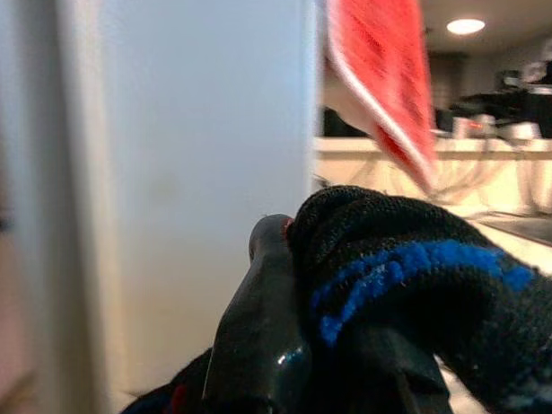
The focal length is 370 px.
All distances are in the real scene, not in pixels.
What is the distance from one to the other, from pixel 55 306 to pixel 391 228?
0.803ft

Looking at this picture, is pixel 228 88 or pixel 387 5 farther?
pixel 387 5

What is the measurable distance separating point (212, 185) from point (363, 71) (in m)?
0.153

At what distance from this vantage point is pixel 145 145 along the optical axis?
23.1 centimetres

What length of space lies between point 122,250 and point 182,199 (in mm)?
51

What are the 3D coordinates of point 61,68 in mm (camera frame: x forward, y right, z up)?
(215, -127, 82)

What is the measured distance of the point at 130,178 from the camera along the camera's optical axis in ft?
0.763

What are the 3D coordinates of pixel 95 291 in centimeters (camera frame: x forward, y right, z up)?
(23.7, -11.7, -5.5)

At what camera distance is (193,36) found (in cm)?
22.3

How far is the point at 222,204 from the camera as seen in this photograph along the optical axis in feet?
0.809

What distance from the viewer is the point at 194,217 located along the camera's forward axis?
24.5 cm

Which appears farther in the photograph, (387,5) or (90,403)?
(387,5)

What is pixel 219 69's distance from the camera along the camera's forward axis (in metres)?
0.229

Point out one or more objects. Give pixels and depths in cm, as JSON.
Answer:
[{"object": "red cloth", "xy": [381, 70], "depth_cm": 30.1}, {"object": "sock", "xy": [407, 285], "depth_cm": 5.6}]

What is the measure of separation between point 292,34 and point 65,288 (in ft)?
0.719

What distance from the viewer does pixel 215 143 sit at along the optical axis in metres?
0.238

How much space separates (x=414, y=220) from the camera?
0.063 metres

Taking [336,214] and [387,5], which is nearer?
[336,214]
